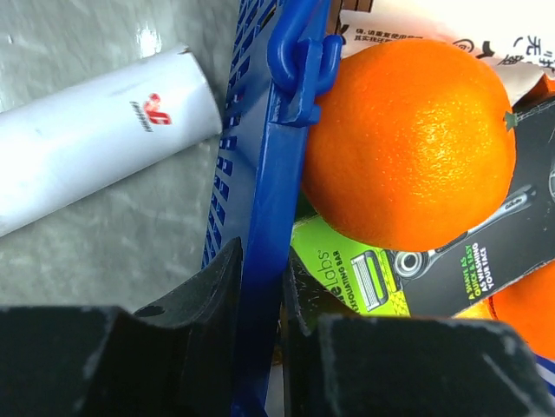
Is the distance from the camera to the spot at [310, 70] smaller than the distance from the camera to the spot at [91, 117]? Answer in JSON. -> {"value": true}
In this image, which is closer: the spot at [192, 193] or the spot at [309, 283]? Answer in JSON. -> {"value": "spot at [309, 283]"}
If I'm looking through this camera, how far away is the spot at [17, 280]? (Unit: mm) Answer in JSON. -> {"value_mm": 264}
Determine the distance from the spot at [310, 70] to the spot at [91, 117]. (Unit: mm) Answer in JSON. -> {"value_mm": 161}
